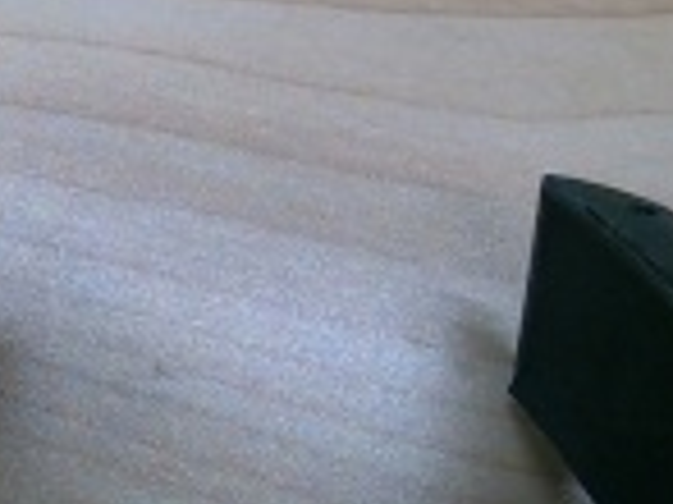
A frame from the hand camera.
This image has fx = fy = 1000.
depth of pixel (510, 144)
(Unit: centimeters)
15.9 cm
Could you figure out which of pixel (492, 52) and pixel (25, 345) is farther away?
pixel (492, 52)
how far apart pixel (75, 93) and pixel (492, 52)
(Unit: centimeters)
6.7 cm
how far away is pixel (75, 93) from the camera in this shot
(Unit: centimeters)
15.5 cm
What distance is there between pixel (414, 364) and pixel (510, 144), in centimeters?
3.9 cm
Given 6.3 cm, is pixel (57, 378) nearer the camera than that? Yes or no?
no
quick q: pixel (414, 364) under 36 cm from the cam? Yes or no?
yes
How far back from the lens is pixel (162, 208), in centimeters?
14.9 cm
